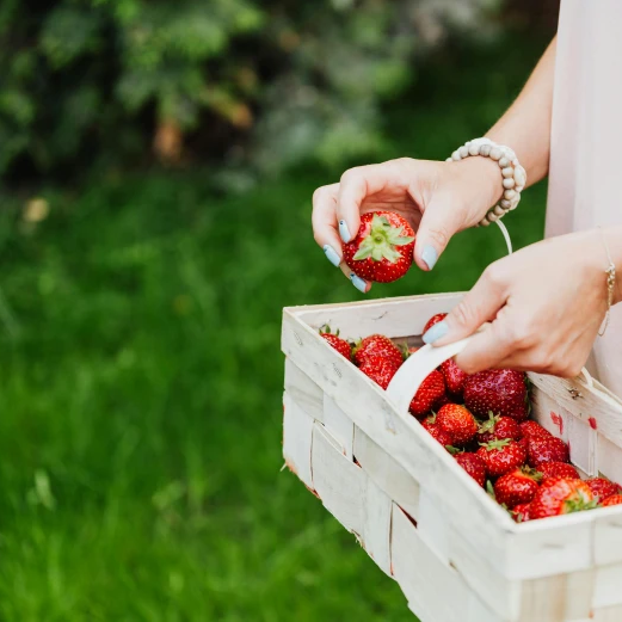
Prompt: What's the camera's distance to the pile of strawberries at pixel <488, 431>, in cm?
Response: The camera is 93.7 cm from the pile of strawberries at pixel <488, 431>.

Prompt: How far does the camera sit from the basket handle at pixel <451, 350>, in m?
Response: It's 0.839 m away.

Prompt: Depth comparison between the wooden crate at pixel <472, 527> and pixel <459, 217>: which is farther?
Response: Pixel <459, 217> lies farther out.

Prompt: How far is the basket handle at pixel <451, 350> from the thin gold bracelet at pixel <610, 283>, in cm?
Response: Somewhere around 8.7 cm.

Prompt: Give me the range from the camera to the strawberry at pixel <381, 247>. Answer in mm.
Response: 937 mm from the camera.

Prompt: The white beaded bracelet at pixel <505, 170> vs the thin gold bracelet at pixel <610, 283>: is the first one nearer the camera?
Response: no

